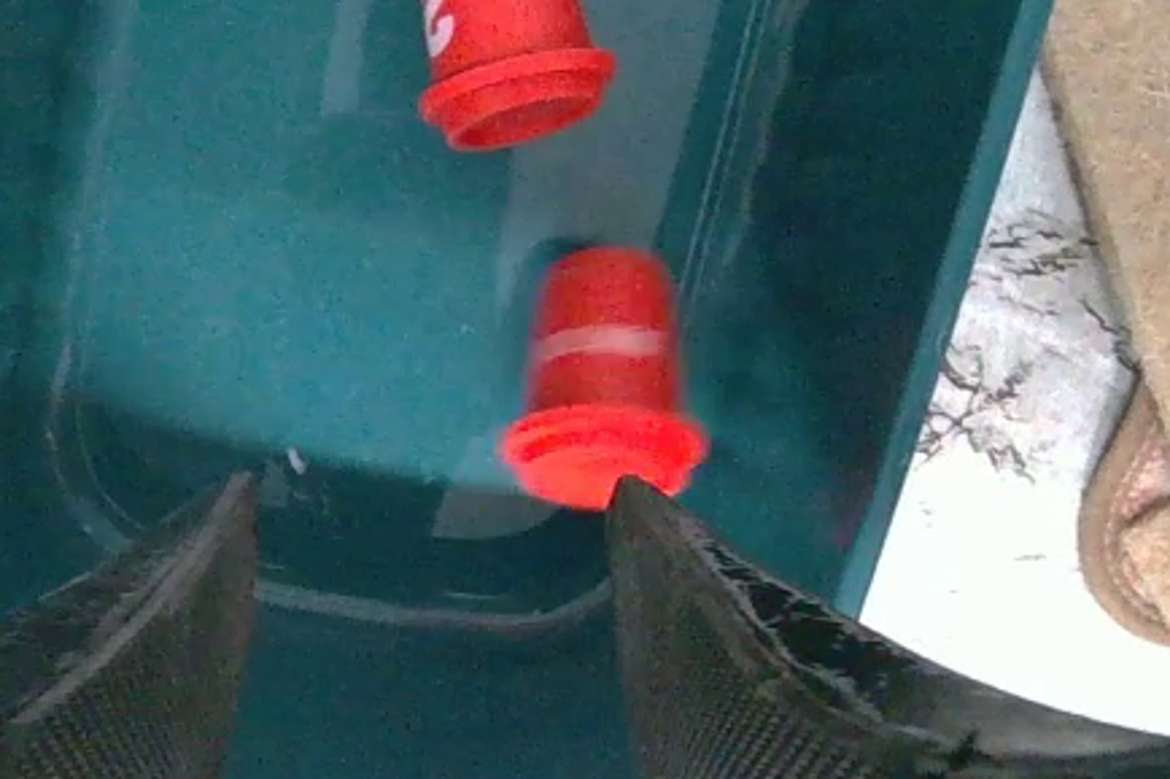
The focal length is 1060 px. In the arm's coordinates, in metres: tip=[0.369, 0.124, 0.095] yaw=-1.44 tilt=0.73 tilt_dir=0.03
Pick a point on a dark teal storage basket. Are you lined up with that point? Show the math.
Dark teal storage basket: pixel (176, 249)
Where the gripper would land if lowered straight down: (389, 414)
Error right in the image ~ -0.043 m
Error up in the image ~ 0.035 m
Image right, in the arm's axes = (cos(yaw), sin(yaw)) = (cos(-1.44), sin(-1.44)) = (0.130, -0.991)
Image up, in the arm's axes = (-sin(yaw), cos(yaw)) = (0.991, 0.130)
Move = error right * image right + error up * image up = -0.043 * (0.130, -0.991) + 0.035 * (0.991, 0.130) = (0.029, 0.047) m
Target = tip + move = (0.369, 0.124) + (0.029, 0.047) = (0.398, 0.171) m
Length of the move = sqrt(0.029**2 + 0.047**2) = 0.055 m
Lined up (within 0.02 m)? 0.055 >= 0.02, so no
